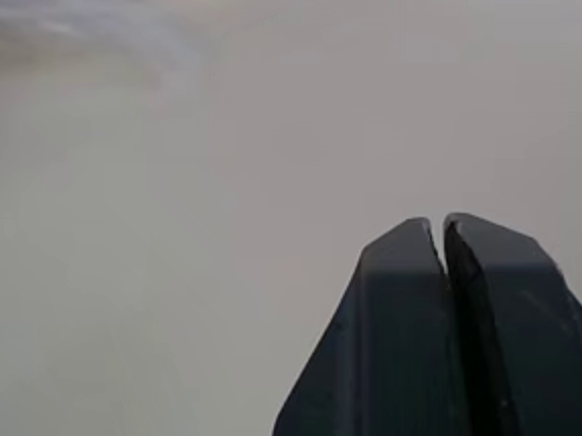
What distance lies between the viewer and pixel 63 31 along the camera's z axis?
1.216 feet

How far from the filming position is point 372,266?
0.079 metres

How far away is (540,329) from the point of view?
69mm

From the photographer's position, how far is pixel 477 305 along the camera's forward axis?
74mm

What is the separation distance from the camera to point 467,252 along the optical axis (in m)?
0.081

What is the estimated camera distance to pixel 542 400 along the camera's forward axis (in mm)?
63

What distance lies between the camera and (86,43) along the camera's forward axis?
37.5cm

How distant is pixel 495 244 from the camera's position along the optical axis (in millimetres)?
81

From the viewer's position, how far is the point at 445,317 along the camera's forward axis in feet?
0.233

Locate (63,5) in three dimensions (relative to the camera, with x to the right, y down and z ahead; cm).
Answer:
(-10.4, -9.8, 37.1)

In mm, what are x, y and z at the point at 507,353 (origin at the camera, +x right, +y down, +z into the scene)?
(18, 11, 67)

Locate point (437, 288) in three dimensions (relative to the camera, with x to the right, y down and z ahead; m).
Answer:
(0.014, 0.007, 0.075)
